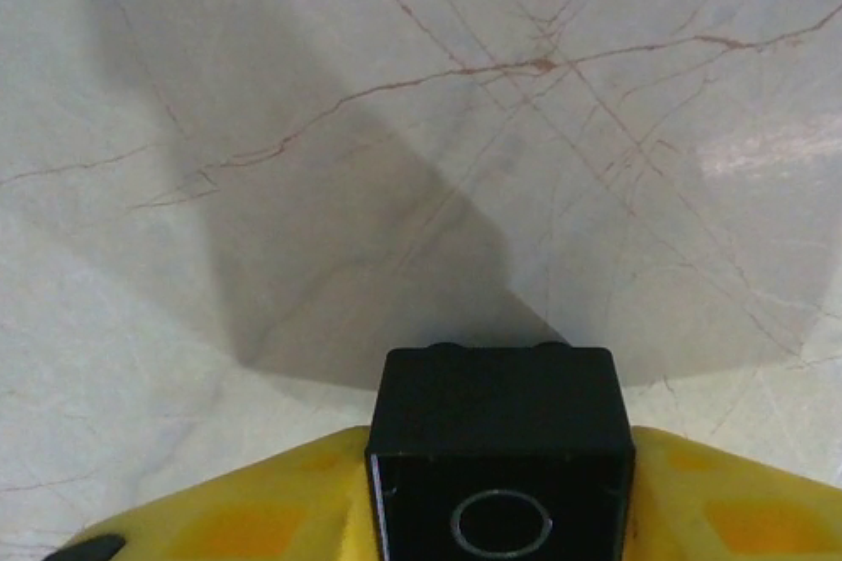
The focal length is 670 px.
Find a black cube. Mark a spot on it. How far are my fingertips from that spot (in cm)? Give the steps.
Where the fingertips would meet: pixel (500, 464), depth ≈ 9.3 cm
Black cube: pixel (498, 455), depth ≈ 7.8 cm
Forward = object depth - fingertip depth = 7.8 - 9.3 = -1.5 cm
Right of the fingertips ≈ 0.0 cm
Down from the fingertips ≈ -0.7 cm
Total distance = sqrt(forward^2 + right^2 + down^2) = sqrt((-1.5)^2 + 0.0^2 + (-0.7)^2) = 1.7 cm
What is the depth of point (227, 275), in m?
0.094
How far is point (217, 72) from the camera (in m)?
0.082
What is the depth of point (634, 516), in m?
0.082
